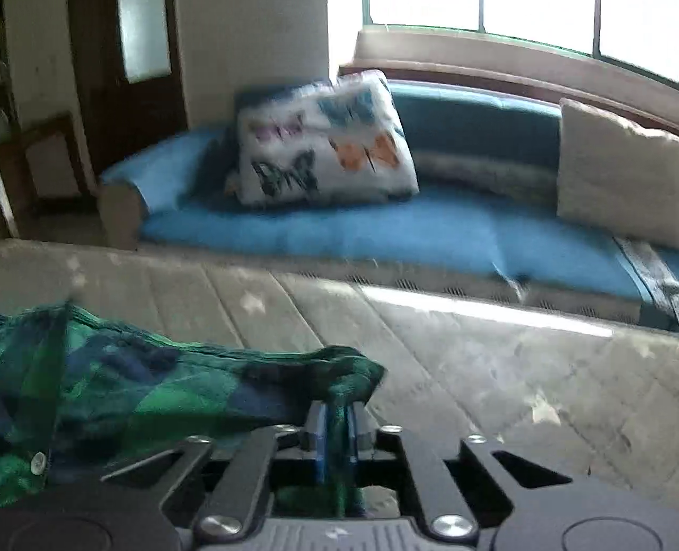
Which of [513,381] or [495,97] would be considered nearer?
[513,381]

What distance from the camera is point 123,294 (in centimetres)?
33.4

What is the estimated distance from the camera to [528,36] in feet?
5.914

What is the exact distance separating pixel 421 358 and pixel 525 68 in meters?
2.198

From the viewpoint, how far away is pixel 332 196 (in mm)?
1323

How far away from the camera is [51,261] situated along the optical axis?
40.6 cm

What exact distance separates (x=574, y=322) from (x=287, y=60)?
68.16 inches

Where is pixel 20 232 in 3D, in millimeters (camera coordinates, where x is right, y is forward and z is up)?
(-2408, 2257, 405)

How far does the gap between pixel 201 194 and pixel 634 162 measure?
1.683 meters

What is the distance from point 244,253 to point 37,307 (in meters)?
0.773

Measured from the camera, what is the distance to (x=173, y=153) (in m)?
1.343

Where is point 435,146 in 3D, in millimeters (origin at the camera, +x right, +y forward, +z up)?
(380, 1486, 521)

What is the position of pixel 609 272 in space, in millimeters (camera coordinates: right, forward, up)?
(805, 978, 30)

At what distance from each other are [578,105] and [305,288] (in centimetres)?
143.4

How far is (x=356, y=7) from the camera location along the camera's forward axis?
188.0 cm

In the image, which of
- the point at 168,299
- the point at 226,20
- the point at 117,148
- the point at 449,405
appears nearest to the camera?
the point at 449,405

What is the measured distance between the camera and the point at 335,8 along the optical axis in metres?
1.524

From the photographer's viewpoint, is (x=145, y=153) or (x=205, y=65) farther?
(x=205, y=65)

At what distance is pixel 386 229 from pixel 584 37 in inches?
74.88

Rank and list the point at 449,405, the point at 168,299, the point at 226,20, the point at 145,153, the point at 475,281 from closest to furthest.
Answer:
the point at 449,405
the point at 168,299
the point at 475,281
the point at 145,153
the point at 226,20

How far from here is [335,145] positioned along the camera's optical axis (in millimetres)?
1318

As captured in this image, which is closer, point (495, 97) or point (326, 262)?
point (326, 262)

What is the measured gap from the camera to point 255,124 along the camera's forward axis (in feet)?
4.611
